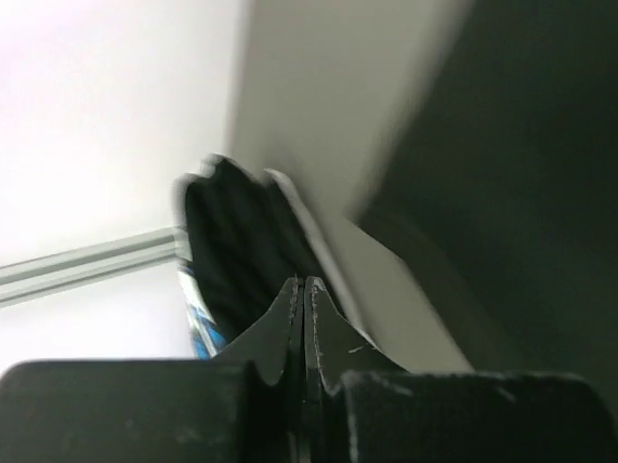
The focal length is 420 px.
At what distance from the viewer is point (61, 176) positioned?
367 mm

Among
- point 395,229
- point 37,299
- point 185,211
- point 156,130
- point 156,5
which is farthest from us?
point 37,299

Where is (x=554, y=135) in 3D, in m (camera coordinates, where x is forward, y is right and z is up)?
(0.131, 0.076, 0.030)

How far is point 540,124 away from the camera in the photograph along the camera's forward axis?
13.4 cm

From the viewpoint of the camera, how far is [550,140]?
0.133 m

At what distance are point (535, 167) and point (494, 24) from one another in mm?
49

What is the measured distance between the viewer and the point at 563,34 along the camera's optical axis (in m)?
0.121

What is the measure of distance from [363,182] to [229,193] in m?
0.083

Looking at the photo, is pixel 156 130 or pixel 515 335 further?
pixel 156 130

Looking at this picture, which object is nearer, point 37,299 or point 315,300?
point 315,300

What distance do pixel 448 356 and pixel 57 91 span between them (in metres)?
0.315

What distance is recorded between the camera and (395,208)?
19.8 cm

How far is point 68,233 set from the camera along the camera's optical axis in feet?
1.408

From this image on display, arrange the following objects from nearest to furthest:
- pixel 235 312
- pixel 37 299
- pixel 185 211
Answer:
1. pixel 235 312
2. pixel 185 211
3. pixel 37 299

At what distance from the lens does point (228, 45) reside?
1.095 ft

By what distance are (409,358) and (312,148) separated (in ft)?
0.461

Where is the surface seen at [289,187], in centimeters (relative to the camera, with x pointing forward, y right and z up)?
(30.3, -1.4, 3.1)

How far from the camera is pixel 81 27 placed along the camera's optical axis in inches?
10.81

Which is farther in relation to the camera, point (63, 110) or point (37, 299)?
point (37, 299)

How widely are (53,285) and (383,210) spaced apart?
1.299 ft

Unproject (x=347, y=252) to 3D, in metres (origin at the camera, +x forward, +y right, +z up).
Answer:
(0.264, 0.024, -0.013)

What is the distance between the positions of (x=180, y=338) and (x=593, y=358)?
0.404 metres

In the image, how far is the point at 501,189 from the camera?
153 mm
